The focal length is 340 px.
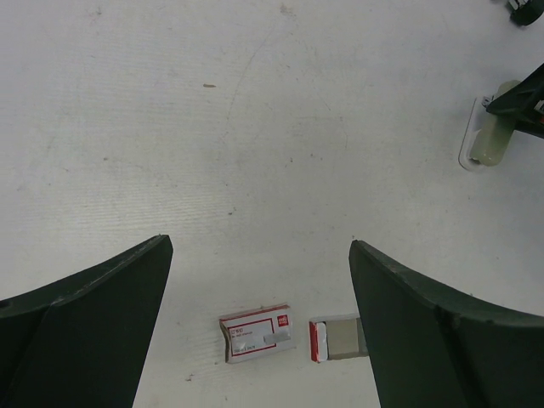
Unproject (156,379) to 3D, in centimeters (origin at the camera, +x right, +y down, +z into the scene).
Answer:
(-10.0, 15.2, 29.3)

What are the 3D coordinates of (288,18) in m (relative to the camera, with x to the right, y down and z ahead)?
(0.020, -0.211, 0.370)

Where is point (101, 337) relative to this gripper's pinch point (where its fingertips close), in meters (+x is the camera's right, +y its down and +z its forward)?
(-0.041, 0.018, -0.058)

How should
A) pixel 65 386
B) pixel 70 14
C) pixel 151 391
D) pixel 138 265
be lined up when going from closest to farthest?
1. pixel 65 386
2. pixel 138 265
3. pixel 151 391
4. pixel 70 14

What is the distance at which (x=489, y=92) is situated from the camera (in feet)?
1.409

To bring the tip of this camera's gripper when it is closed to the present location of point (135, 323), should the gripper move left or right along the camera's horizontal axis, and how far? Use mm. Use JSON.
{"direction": "left", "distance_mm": 41}

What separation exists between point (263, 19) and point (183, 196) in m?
0.214

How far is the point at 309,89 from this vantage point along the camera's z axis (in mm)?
366

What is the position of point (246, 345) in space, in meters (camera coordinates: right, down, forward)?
(-0.022, 0.126, 0.305)

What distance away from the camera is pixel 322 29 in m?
0.379

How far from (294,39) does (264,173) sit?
15.8 cm

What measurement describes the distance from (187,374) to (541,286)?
43.1cm

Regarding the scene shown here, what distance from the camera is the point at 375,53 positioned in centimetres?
39.3

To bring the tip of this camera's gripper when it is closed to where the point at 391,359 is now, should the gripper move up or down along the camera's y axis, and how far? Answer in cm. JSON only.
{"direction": "down", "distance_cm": 2.7}

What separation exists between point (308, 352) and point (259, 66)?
29.8cm

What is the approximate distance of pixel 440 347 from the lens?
0.225ft

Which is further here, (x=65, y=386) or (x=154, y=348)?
(x=154, y=348)

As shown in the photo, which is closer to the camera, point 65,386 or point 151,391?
point 65,386

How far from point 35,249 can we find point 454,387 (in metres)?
0.321

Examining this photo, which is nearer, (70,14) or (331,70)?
(70,14)

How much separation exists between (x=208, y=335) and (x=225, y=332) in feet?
0.057

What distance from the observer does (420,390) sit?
0.079m

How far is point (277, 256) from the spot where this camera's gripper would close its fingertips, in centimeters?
18.7

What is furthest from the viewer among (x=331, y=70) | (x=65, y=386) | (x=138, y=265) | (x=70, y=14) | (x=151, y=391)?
(x=331, y=70)

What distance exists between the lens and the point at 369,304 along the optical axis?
4.67 inches

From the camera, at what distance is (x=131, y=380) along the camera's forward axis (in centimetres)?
11.0

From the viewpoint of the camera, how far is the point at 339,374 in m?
0.334
